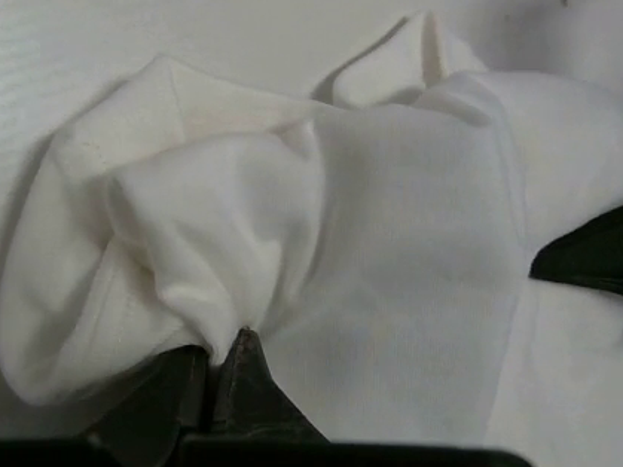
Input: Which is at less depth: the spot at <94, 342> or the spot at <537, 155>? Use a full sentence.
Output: Checking the spot at <94, 342> against the spot at <537, 155>, the one with less depth is the spot at <94, 342>.
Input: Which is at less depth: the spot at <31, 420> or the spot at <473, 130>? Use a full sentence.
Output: Checking the spot at <31, 420> against the spot at <473, 130>, the one with less depth is the spot at <31, 420>.
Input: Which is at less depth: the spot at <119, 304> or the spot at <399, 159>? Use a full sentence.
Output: Checking the spot at <119, 304> against the spot at <399, 159>, the one with less depth is the spot at <119, 304>.
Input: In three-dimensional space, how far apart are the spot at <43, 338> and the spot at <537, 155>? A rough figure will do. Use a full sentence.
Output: The estimated distance from the spot at <537, 155> to the spot at <43, 338> is 15 centimeters.
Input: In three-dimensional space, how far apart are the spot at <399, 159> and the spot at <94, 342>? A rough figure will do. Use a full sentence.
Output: Measured in 3D, the distance from the spot at <399, 159> to the spot at <94, 342> is 9 centimeters.
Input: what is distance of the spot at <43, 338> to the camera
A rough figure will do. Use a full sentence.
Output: The spot at <43, 338> is at a depth of 11 centimeters.
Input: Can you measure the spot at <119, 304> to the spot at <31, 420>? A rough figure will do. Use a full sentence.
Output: The straight-line distance between the spot at <119, 304> and the spot at <31, 420> is 3 centimeters.
